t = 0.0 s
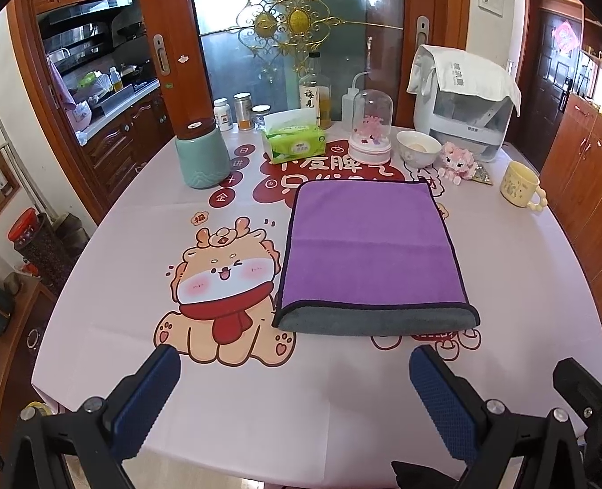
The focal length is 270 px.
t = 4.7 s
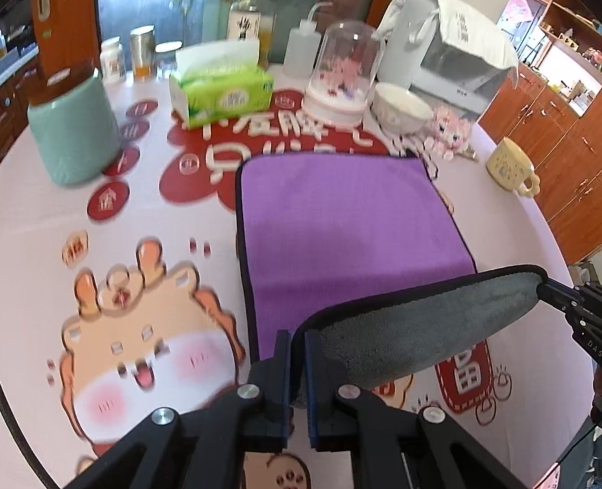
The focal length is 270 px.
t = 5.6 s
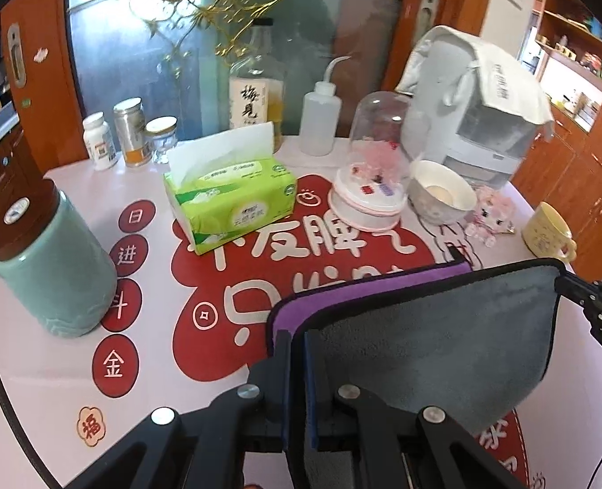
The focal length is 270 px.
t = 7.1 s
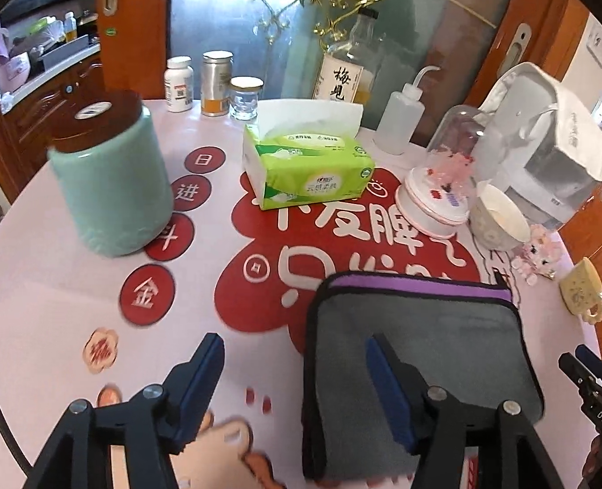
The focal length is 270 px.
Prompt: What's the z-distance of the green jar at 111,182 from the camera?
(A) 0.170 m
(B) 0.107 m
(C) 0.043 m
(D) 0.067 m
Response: (A) 0.170 m

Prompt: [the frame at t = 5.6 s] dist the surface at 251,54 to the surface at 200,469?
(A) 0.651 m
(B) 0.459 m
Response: (B) 0.459 m

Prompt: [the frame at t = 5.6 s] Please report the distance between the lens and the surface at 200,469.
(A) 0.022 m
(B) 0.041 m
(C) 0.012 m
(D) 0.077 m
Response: (B) 0.041 m

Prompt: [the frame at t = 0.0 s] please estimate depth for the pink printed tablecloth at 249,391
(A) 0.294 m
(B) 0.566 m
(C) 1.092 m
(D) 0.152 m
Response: (A) 0.294 m

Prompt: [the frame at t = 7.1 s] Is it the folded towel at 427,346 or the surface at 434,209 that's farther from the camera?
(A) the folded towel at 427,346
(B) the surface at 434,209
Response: (B) the surface at 434,209

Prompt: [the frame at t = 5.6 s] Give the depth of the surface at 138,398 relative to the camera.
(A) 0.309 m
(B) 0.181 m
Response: (B) 0.181 m

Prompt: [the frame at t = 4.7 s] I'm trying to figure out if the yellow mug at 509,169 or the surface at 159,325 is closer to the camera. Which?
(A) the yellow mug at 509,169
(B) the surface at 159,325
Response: (B) the surface at 159,325

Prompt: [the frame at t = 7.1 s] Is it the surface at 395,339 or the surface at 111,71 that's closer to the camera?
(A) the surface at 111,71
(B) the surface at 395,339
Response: (B) the surface at 395,339

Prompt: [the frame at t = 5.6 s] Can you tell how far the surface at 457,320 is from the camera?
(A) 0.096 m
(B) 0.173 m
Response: (B) 0.173 m

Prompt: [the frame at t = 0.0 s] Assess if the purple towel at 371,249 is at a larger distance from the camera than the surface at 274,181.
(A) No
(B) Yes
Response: (A) No

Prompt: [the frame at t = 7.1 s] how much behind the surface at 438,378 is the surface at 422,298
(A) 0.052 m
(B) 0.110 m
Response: (A) 0.052 m

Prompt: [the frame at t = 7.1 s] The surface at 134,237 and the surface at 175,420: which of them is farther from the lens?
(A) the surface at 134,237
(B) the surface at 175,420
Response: (A) the surface at 134,237

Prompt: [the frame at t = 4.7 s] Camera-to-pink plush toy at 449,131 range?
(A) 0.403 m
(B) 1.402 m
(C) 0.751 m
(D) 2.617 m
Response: (A) 0.403 m

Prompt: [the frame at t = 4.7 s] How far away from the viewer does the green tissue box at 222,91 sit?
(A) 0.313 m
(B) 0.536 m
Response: (A) 0.313 m

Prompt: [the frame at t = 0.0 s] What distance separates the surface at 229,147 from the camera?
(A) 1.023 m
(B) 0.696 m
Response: (B) 0.696 m

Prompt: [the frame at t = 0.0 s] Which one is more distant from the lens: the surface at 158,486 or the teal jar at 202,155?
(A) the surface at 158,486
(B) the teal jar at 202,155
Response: (A) the surface at 158,486

